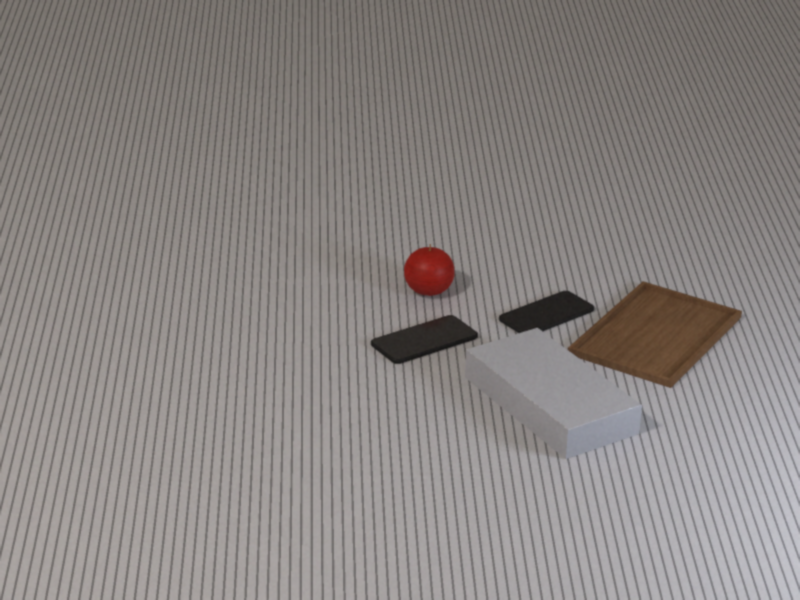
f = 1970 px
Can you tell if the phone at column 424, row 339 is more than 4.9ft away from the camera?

Yes.

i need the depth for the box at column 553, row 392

8.7ft.

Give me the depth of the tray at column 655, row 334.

9.5ft.

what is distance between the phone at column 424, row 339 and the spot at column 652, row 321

1.1ft.

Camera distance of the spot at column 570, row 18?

13.2ft.

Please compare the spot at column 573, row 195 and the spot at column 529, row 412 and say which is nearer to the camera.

The spot at column 529, row 412.

